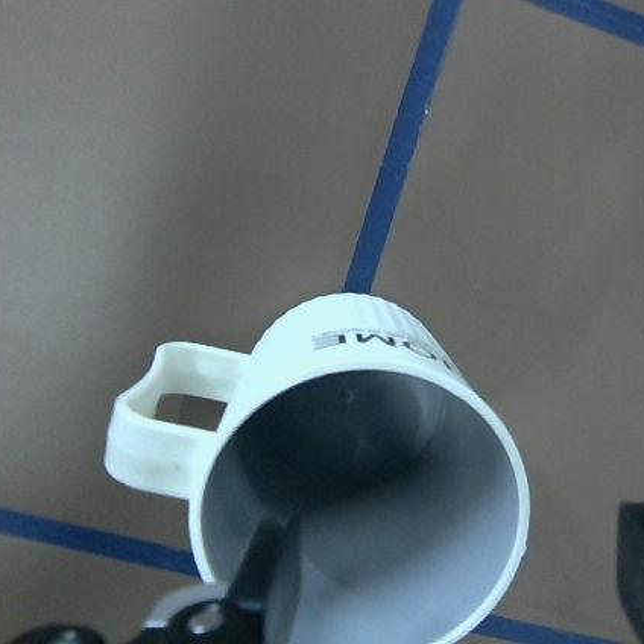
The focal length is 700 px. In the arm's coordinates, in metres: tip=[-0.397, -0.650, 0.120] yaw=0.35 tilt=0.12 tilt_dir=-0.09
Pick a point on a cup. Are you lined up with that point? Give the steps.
Cup: pixel (354, 438)
Spot straight below the gripper: (399, 384)
Offset right in the picture ≈ -0.017 m
Offset up in the picture ≈ -0.021 m
Picture right, in the arm's axes = (cos(yaw), sin(yaw)) = (cos(0.35), sin(0.35)) = (0.939, 0.343)
Picture up, in the arm's axes = (-sin(yaw), cos(yaw)) = (-0.343, 0.939)
Move = offset right * picture right + offset up * picture up = -0.017 * (0.939, 0.343) + (-0.021) * (-0.343, 0.939) = (-0.009, -0.026) m
New position = tip + move = (-0.397, -0.650) + (-0.009, -0.026) = (-0.406, -0.676) m
Length of the move = sqrt((-0.009)^2 + (-0.026)^2) = 0.028 m
Lined up (within 0.02 m)? 0.028 >= 0.02, so no
